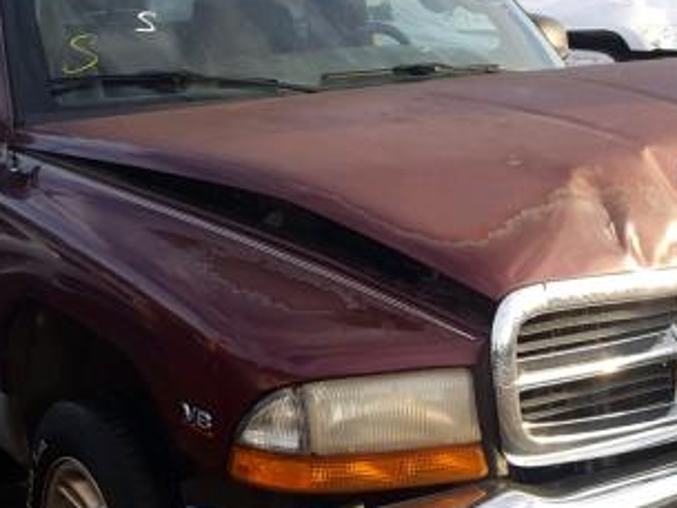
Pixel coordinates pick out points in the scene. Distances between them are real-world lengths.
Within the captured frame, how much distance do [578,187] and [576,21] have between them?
24.7 ft

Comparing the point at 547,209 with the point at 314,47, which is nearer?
the point at 547,209

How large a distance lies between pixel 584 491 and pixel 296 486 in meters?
0.53

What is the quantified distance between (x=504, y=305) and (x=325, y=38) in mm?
1642

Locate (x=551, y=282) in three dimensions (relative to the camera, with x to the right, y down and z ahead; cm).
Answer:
(38, 5, 245)

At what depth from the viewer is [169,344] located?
8.37 feet

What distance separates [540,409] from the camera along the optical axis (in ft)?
8.22

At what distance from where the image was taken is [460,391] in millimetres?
2409

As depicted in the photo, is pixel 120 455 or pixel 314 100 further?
pixel 314 100

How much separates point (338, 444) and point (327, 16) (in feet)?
6.06

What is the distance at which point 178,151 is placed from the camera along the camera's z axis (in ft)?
9.53

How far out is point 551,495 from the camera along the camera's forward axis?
2.45 metres

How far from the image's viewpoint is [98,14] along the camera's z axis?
3.68 m

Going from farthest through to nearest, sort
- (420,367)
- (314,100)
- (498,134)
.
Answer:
1. (314,100)
2. (498,134)
3. (420,367)

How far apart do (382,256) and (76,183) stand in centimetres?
88

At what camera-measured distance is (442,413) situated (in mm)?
2400

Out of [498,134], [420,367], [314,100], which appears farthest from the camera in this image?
[314,100]

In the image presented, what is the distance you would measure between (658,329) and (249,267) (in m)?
0.79

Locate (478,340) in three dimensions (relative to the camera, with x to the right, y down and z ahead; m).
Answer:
(0.25, 0.15, 2.42)

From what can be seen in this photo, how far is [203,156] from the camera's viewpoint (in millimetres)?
2844

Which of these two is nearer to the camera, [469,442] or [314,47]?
[469,442]

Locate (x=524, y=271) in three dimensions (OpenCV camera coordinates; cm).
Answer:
(33, 3, 244)

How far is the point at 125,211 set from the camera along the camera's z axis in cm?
288
